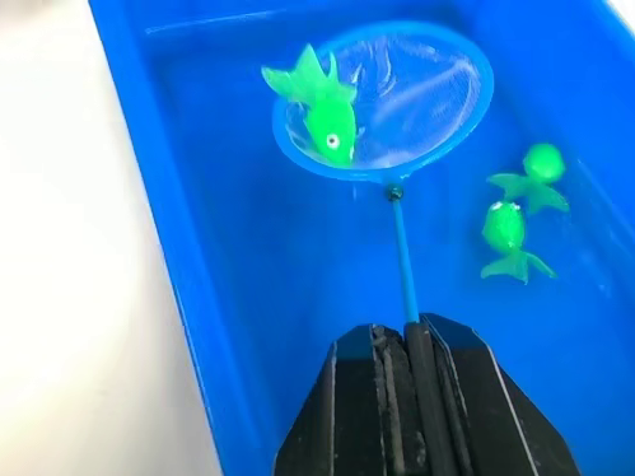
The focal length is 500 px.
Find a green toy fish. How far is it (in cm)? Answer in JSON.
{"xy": [544, 166], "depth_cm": 21.4}
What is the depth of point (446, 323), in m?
0.083
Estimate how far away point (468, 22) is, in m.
0.253
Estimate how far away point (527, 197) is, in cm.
21.9
